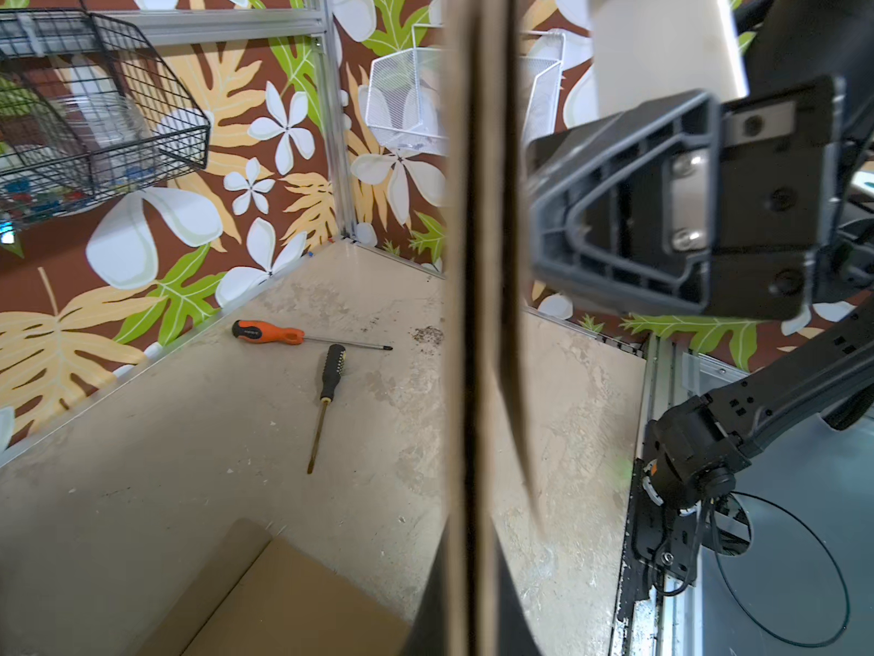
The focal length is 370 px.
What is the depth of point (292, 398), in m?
0.543
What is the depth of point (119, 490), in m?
0.432
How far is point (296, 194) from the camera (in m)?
0.762
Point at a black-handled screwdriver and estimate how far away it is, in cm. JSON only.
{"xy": [335, 353], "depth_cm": 57.7}
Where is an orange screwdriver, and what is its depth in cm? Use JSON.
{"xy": [252, 331], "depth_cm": 59.3}
